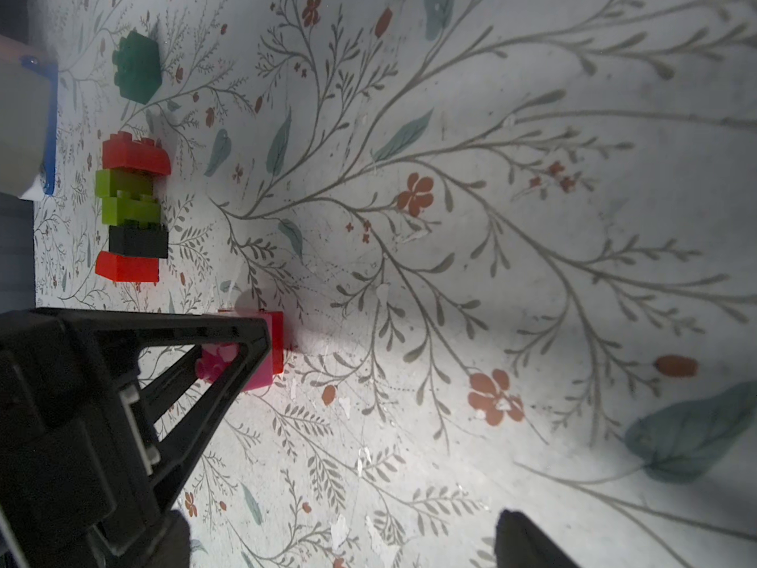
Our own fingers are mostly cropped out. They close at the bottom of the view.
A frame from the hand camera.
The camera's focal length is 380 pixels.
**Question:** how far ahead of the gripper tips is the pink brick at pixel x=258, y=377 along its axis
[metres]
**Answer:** 0.093 metres

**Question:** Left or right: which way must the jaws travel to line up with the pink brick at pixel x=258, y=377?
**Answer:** left

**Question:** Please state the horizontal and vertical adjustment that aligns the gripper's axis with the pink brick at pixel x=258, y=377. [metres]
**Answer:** left 0.044 metres, down 0.021 metres

